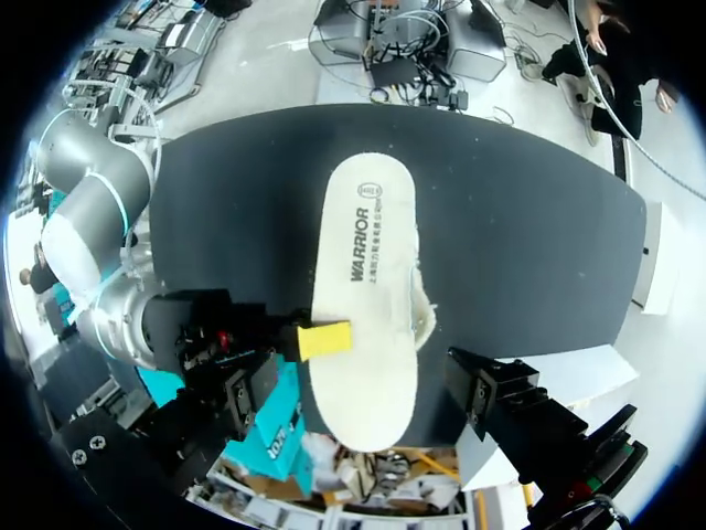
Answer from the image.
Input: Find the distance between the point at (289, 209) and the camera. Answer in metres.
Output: 0.326m
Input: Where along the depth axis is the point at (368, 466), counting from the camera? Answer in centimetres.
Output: 120.5cm
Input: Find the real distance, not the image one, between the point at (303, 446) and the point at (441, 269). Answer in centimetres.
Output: 172.1cm
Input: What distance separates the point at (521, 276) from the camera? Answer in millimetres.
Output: 304mm
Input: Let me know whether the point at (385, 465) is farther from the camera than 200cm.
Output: no
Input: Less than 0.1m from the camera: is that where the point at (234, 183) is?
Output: no
